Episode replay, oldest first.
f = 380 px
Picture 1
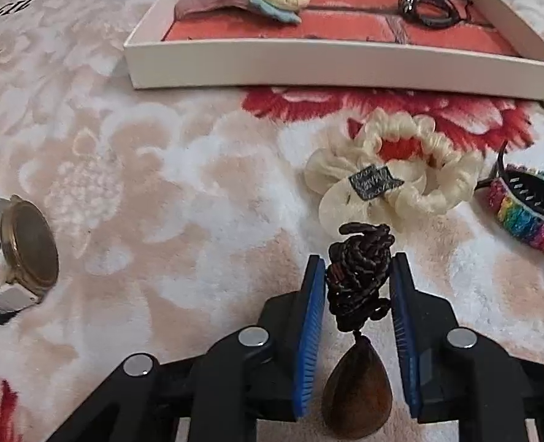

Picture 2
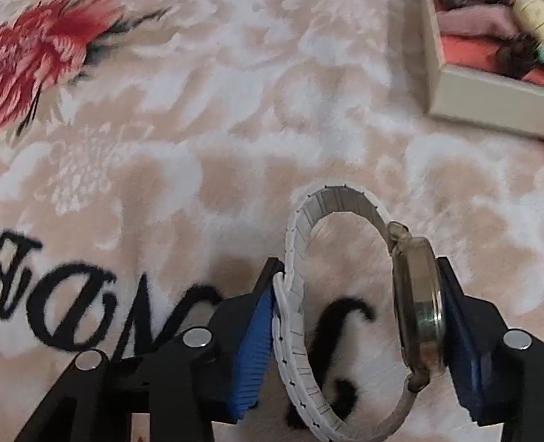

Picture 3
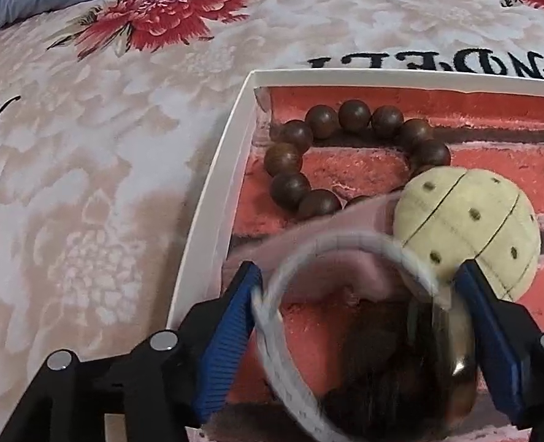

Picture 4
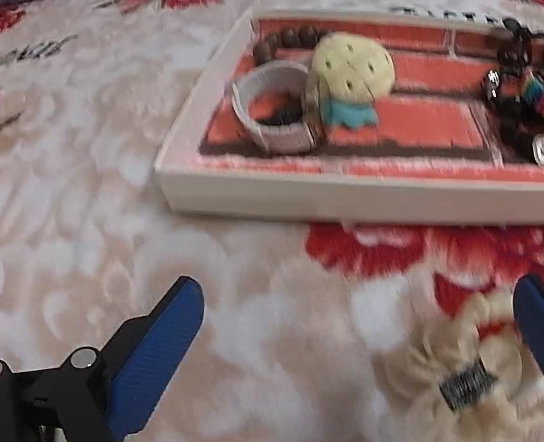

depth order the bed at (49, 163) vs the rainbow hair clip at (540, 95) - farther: bed
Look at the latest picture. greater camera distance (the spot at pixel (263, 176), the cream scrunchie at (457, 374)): spot at pixel (263, 176)
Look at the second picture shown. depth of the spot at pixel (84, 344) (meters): 0.15
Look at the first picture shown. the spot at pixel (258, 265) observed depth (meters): 0.17
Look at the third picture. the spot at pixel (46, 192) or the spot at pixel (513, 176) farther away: spot at pixel (46, 192)
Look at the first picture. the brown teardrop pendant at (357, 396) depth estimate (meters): 0.11
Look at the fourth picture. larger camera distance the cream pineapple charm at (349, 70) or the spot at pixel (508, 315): cream pineapple charm at (349, 70)
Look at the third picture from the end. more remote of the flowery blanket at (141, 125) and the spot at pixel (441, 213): flowery blanket at (141, 125)
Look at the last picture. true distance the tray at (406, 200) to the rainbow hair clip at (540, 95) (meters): 0.15
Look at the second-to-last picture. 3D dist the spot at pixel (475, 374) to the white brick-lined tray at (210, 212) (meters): 0.12
